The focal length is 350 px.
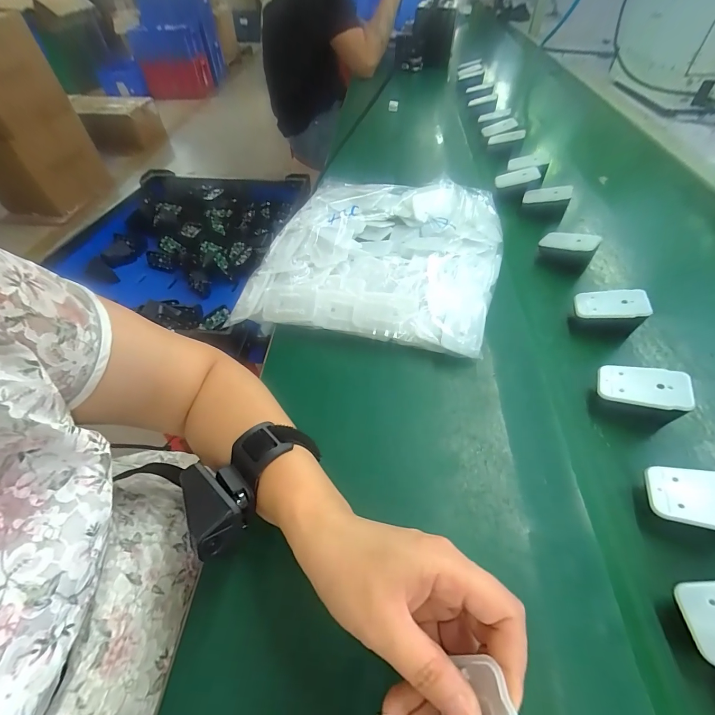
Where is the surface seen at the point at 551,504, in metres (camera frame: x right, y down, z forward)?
(0.156, 0.118, 0.280)

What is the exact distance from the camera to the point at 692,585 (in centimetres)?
22.7

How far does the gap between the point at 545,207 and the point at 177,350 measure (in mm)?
538

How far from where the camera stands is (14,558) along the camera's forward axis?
0.176 meters

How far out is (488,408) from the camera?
0.336 m

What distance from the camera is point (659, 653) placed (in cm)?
22.3

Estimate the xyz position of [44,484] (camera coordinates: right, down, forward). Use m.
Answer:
(-0.170, 0.069, 0.191)

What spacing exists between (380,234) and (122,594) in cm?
47.8

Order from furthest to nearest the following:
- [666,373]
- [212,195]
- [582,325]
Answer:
[212,195] → [582,325] → [666,373]

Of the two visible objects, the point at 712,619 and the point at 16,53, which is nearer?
the point at 712,619

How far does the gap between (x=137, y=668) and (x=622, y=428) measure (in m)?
0.447

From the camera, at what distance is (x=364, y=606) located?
16.8cm

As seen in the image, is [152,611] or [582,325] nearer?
[152,611]

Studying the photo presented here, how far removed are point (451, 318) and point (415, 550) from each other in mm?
250

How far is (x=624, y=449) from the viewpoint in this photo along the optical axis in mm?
318

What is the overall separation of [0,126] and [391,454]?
1932 millimetres

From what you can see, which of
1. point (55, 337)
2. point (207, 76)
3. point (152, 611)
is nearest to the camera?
point (55, 337)

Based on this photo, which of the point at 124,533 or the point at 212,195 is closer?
the point at 124,533

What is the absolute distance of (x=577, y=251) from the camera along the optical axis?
0.452m

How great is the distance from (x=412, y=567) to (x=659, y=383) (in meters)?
0.287

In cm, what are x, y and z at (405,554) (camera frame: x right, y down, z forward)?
(2.4, 9.9, 17.7)

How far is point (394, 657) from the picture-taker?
0.163 m

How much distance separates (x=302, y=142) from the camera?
1.164 m
